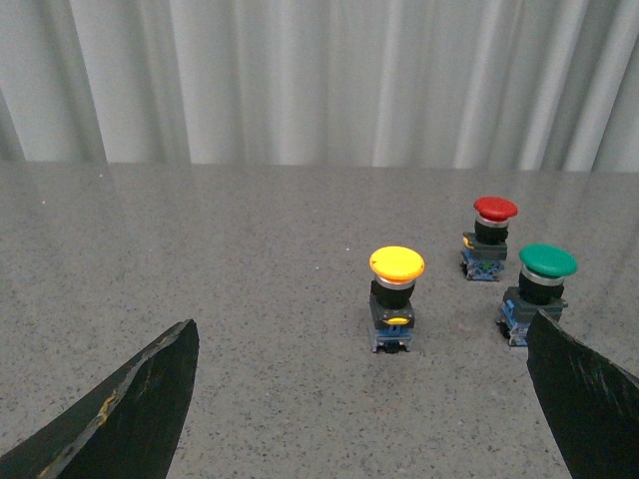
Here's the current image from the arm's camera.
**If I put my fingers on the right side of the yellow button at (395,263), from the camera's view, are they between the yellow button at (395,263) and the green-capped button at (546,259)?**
Yes

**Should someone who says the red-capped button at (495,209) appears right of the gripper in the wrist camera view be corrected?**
No

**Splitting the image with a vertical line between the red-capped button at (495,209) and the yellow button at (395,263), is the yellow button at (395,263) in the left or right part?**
Left

